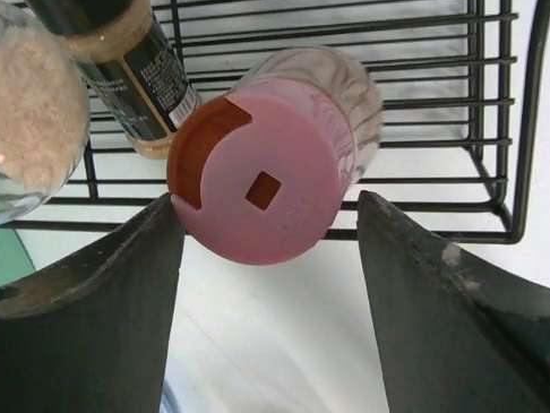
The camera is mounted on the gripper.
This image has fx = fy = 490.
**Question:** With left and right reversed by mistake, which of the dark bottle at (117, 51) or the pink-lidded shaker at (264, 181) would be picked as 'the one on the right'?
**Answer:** the dark bottle

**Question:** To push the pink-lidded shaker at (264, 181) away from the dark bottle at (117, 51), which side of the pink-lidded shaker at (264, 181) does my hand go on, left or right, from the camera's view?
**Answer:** left

